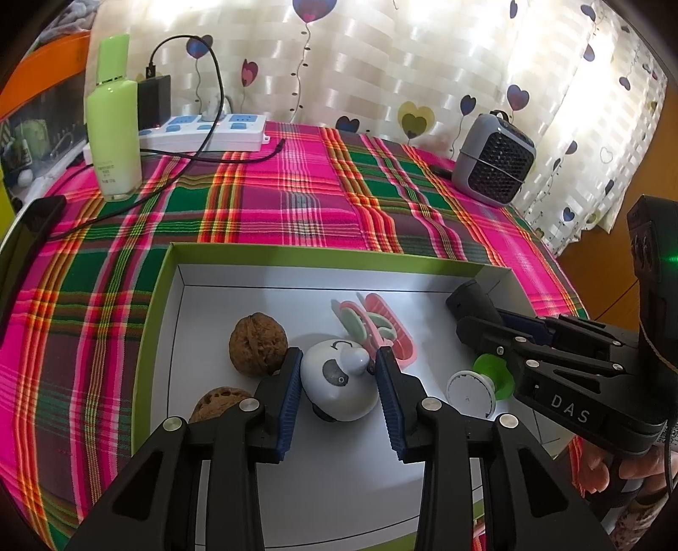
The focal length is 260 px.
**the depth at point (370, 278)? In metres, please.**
0.160

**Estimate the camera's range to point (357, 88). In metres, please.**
0.332

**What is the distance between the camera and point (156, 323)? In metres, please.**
0.094

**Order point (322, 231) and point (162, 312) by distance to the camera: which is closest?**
point (162, 312)

